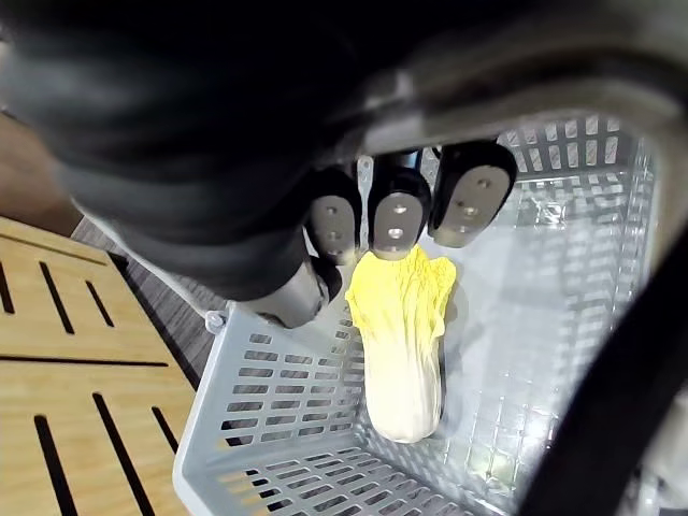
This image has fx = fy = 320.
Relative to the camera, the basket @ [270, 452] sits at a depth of 29.1cm.
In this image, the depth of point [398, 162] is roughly 8.9cm.
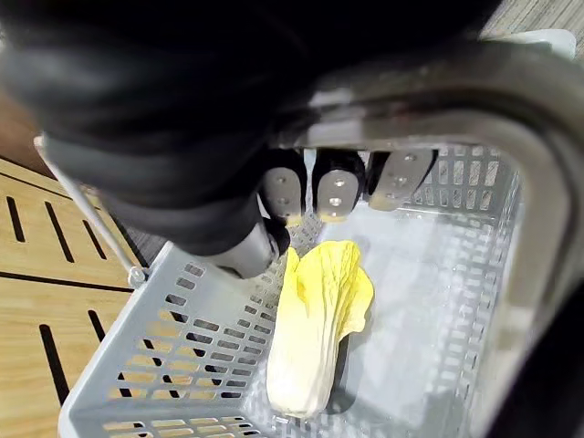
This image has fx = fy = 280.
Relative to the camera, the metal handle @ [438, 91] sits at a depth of 4.8cm.
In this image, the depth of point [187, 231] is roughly 7.2cm.
